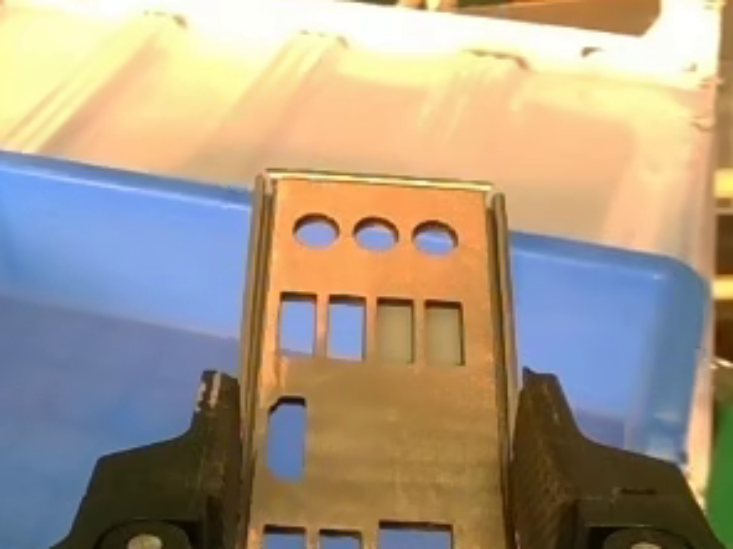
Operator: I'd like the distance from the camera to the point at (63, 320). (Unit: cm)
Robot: It's roughly 47.9 centimeters from the lens.
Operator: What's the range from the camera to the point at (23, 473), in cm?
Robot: 40.7 centimeters, roughly.
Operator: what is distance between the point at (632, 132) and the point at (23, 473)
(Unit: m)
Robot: ~0.379 meters
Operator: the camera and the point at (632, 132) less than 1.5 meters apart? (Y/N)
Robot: Y
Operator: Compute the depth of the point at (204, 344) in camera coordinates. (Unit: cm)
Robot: Looks like 46.0 centimeters.
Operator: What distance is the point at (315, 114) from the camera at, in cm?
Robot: Somewhere near 59.9 centimeters.
